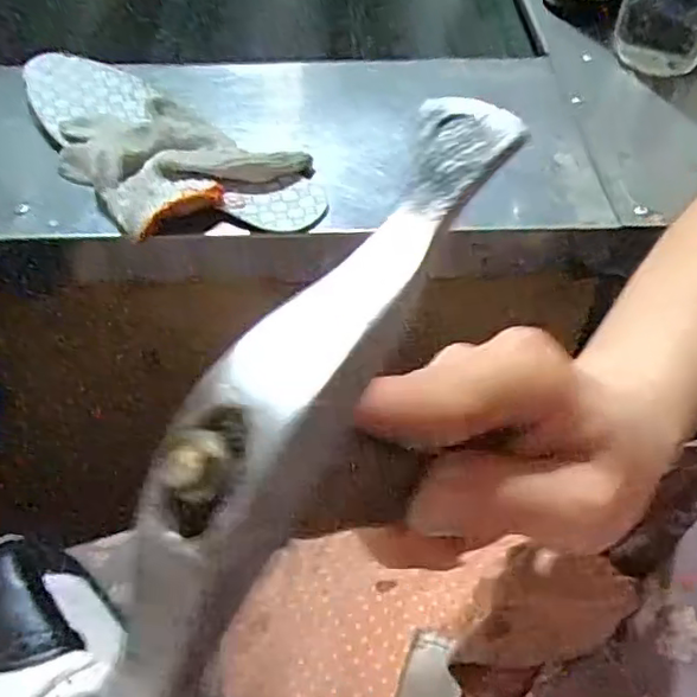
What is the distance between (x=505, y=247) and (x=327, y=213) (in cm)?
11.8

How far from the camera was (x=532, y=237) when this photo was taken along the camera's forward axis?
46.6 centimetres

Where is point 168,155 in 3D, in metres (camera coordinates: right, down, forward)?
(-0.113, -0.121, 0.455)

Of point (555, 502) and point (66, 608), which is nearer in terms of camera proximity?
point (555, 502)

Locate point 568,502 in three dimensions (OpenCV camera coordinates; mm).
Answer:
(60, 42, 197)

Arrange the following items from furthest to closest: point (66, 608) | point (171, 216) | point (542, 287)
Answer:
point (542, 287) → point (171, 216) → point (66, 608)

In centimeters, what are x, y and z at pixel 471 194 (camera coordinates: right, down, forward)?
(8.0, -10.0, 47.3)

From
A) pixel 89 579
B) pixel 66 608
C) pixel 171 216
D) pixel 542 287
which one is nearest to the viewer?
pixel 66 608

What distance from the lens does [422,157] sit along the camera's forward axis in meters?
0.509

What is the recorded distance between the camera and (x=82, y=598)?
309mm

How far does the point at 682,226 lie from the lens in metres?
0.353

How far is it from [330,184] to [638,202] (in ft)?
0.667

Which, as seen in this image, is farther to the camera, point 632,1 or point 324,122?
point 632,1

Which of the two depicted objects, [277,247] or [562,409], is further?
[277,247]

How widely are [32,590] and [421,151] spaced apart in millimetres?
372

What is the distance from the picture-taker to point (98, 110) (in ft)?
1.709

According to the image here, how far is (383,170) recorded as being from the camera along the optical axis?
0.501 meters

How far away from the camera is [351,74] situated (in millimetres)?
564

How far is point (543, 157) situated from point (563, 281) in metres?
0.089

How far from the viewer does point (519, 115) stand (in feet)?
1.745

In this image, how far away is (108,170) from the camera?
0.457 meters

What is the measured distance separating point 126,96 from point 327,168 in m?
0.167

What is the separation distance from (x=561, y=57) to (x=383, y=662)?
19.01 inches
